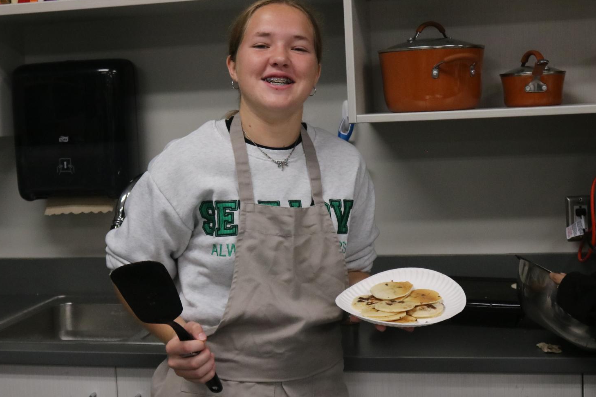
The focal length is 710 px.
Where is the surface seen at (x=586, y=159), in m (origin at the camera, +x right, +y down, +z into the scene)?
(0.77, -0.11, 1.90)

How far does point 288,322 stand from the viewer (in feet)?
4.32

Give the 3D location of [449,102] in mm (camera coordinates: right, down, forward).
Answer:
(351, -223, 1634)

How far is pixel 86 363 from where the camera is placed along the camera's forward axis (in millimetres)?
1564

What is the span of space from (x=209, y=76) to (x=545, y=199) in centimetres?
99

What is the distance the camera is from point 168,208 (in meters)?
1.27

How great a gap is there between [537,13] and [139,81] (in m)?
1.12

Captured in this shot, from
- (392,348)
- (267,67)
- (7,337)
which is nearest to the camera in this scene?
(267,67)

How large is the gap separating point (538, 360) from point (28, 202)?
1.50m

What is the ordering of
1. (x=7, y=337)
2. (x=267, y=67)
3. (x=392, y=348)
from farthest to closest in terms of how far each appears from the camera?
(x=7, y=337)
(x=392, y=348)
(x=267, y=67)

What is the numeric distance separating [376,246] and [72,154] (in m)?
0.88

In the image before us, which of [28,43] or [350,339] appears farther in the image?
[28,43]

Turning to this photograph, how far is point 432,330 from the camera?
5.42 feet

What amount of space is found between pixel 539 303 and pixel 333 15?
93cm

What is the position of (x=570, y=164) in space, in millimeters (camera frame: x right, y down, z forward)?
(730, -92, 1904)

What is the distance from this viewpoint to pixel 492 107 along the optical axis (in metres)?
1.90

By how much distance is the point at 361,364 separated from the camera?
1.51 metres

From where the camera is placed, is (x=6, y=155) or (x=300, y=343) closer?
(x=300, y=343)

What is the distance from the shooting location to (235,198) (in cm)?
131

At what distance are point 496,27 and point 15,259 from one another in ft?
5.07

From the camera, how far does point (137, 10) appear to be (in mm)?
1843

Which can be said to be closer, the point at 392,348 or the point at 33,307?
the point at 392,348

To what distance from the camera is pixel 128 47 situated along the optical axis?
2.04 metres
